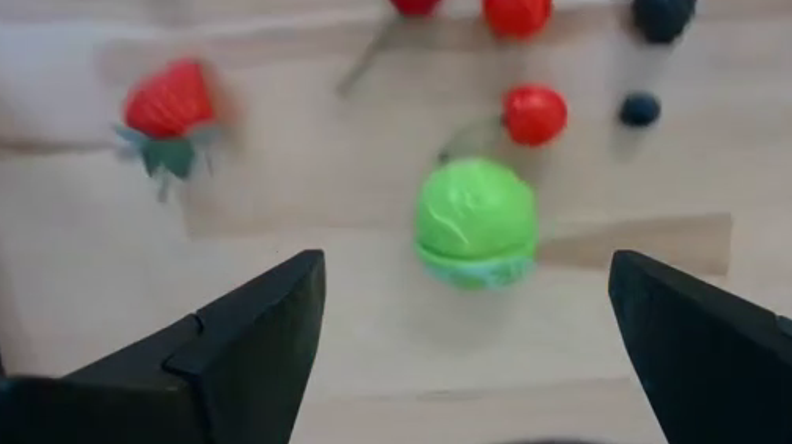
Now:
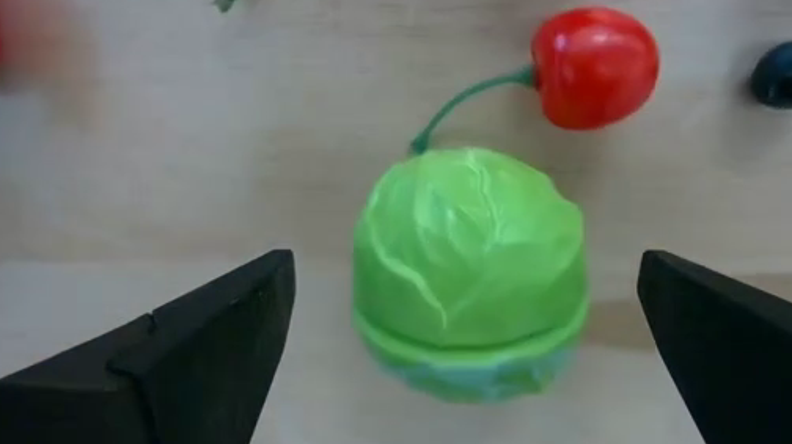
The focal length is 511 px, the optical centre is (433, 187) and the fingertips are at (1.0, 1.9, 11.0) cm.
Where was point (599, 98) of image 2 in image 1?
[538, 129]
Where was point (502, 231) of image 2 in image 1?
[491, 200]
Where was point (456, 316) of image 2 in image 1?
[471, 241]
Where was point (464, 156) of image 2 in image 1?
[469, 162]
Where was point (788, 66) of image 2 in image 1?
[632, 109]
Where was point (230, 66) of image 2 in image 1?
[340, 123]
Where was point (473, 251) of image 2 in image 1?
[478, 210]
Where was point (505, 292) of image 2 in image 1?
[494, 229]
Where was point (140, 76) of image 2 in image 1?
[290, 131]
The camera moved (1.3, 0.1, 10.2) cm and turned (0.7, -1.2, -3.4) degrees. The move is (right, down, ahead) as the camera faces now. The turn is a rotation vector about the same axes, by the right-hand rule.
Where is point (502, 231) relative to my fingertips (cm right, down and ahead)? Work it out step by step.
In image 1: (491, 200)
Lens distortion: small
Corrected for the turn = (491, 200) rotated by (-0.7, 1.2, 3.4) degrees = (501, 210)
Parallax in y = 210 − 231 = -21 px
Pixels from centre = 210 − 187 = 23 px
Depth = (focal length × move down − pixels from centre × move ahead) ÷ parallax = (511 × 0.1 − 23 × 10.2) ÷ (-21) = (51.1 − 234.6) ÷ (-21) = -183.5 ÷ (-21) = 8.7 cm
Right of the camera = (x − centre x) × depth ÷ focal length = (502 − 433) × 8.7 ÷ 511 = 1.2 cm
Down from the camera = (y − centre y) × depth ÷ focal length = (231 − 187) × 8.7 ÷ 511 = 0.7 cm
Offset = (right, down, depth) − fingertips = (1.2, 0.7, 8.7) − (1.0, 1.9, 11.0) = (0.2, -1.2, -2.3) cm
Between the fingers? no
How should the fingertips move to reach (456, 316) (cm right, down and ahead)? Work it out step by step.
In image 1: (471, 241)
Lens distortion: small
Corrected for the turn = (471, 241) rotated by (-0.7, 1.2, 3.4) degrees = (478, 250)
Parallax in y = 250 − 316 = -66 px
Pixels from centre = 250 − 187 = 63 px
Depth = (focal length × move down − pixels from centre × move ahead) ÷ parallax = (511 × 0.1 − 63 × 10.2) ÷ (-66) = (51.1 − 642.6) ÷ (-66) = -591.5 ÷ (-66) = 9.0 cm
Right of the camera = (x − centre x) × depth ÷ focal length = (456 − 433) × 9.0 ÷ 511 = 0.4 cm
Down from the camera = (y − centre y) × depth ÷ focal length = (316 − 187) × 9.0 ÷ 511 = 2.3 cm
Offset = (right, down, depth) − fingertips = (0.4, 2.3, 9.0) − (1.0, 1.9, 11.0) = (-0.6, 0.4, -2.0) cm
Between the fingers? yes
